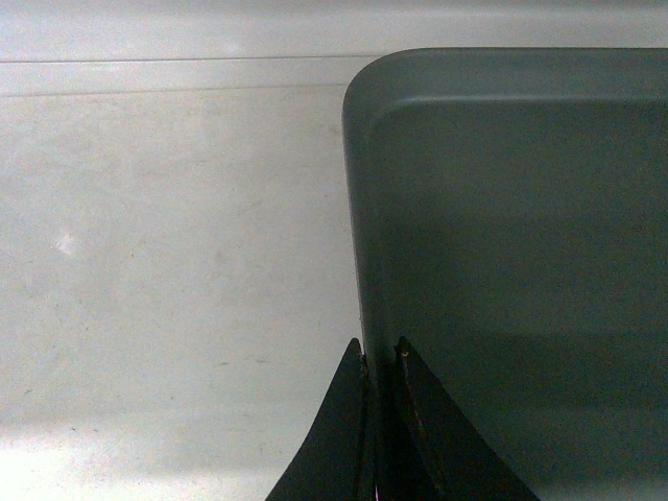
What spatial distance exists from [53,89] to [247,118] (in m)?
0.13

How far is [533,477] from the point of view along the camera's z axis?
3.51 inches

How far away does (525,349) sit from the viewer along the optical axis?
0.11m

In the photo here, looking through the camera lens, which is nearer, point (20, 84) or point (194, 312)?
point (194, 312)

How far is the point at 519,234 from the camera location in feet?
0.40

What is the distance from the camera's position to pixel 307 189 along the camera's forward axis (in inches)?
9.49

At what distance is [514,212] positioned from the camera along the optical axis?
127 millimetres

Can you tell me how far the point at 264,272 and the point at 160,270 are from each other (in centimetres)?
5.2

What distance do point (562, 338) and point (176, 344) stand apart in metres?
0.15

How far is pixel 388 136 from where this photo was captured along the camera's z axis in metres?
0.15

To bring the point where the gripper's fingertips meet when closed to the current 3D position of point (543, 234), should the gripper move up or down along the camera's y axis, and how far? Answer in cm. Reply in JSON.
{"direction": "up", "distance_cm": 3.0}

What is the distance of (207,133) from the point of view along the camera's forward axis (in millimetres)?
264

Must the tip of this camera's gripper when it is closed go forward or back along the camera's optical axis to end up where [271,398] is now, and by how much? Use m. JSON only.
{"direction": "forward", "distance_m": 0.072}

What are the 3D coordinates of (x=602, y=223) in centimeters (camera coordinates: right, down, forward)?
(7.8, -1.1, 12.5)

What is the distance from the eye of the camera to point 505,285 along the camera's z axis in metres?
0.11

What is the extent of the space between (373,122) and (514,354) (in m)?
0.10

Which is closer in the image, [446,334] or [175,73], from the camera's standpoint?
[446,334]

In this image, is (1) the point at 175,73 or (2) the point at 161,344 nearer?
(2) the point at 161,344

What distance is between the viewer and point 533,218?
4.91 inches

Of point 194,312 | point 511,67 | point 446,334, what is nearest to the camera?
point 446,334

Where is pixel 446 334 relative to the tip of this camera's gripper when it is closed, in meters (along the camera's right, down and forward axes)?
(0.018, -0.003, 0.009)

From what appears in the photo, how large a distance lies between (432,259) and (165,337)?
13.0 centimetres

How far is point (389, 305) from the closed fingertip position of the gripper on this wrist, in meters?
0.02

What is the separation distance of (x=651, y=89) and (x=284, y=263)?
0.577 feet

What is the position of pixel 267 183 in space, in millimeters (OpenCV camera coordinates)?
(-43, -44, 243)

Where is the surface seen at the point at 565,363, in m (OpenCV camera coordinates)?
(0.058, 0.027, 0.108)

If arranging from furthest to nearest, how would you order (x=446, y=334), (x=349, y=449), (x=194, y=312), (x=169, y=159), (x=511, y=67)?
1. (x=169, y=159)
2. (x=194, y=312)
3. (x=511, y=67)
4. (x=446, y=334)
5. (x=349, y=449)
